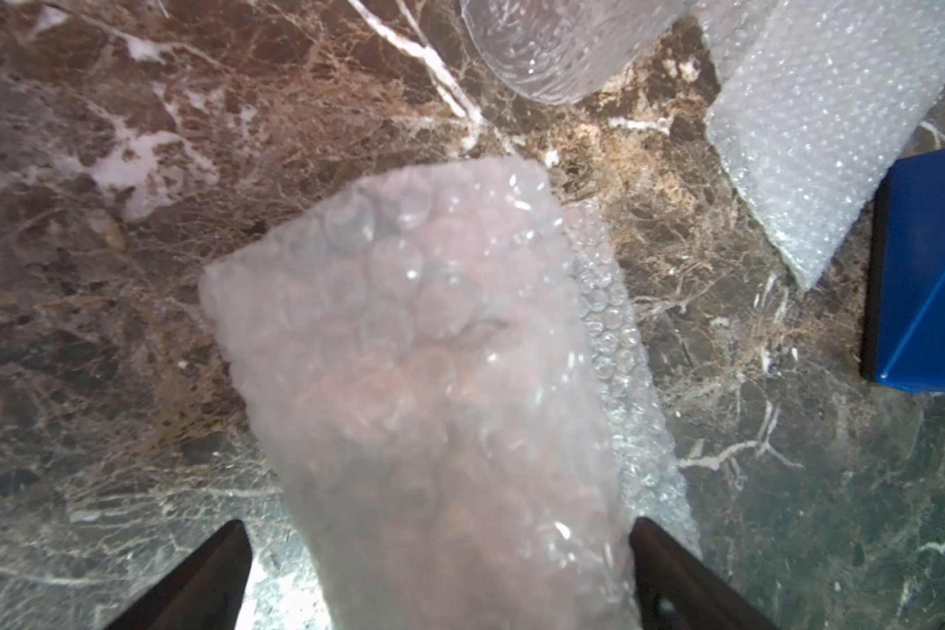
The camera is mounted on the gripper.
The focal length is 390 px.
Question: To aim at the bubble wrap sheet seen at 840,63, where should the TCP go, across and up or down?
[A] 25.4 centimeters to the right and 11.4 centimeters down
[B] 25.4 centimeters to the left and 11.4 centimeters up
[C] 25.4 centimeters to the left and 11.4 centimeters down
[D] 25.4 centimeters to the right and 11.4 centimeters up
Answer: D

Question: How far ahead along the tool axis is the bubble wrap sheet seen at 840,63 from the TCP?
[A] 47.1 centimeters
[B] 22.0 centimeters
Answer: B

